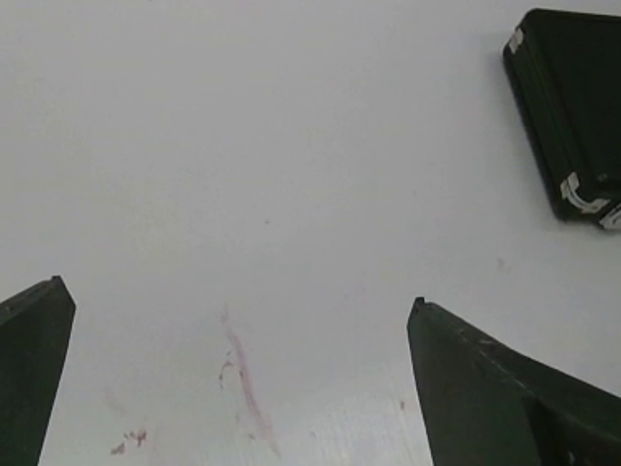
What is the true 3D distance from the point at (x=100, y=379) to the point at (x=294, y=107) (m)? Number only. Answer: 0.293
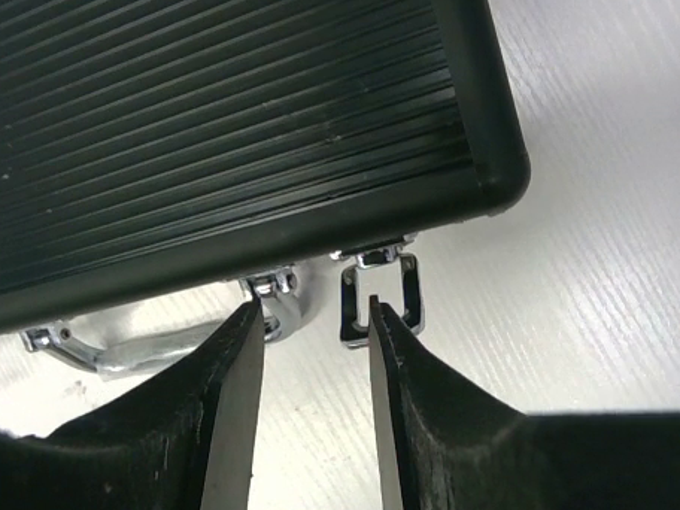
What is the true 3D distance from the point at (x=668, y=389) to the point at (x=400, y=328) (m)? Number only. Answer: 0.147
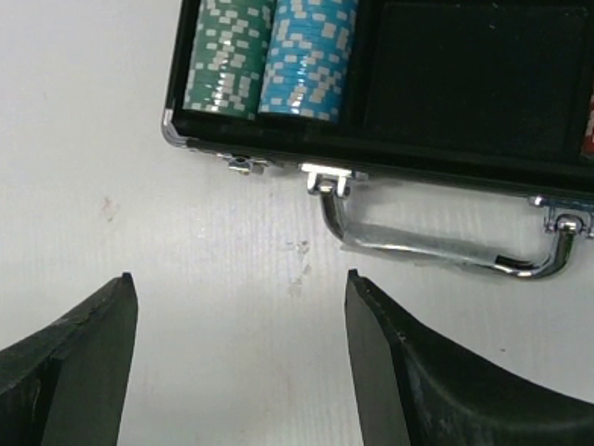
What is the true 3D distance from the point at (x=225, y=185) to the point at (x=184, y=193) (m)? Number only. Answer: 0.028
